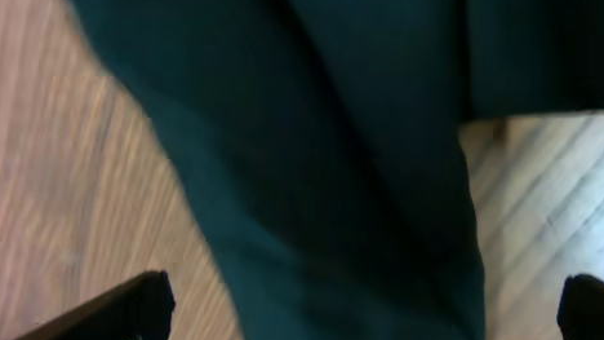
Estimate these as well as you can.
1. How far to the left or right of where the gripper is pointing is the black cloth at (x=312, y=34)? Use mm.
Left by 17 millimeters.
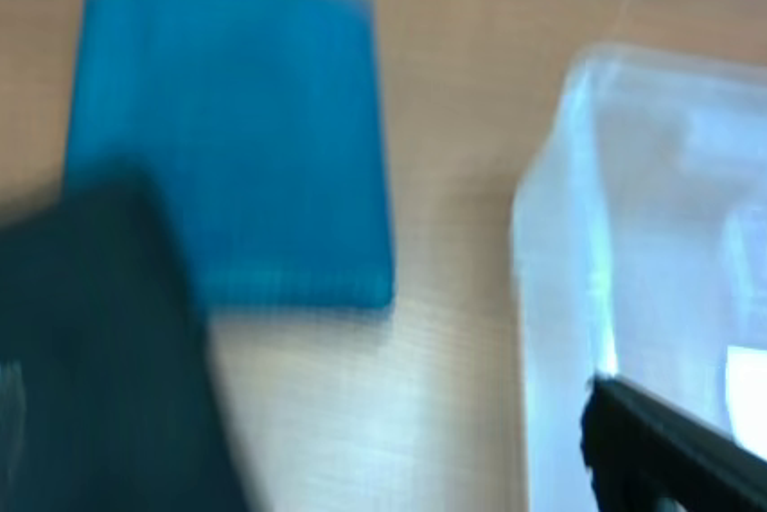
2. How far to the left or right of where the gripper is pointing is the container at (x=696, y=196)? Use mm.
Right by 290 millimeters.
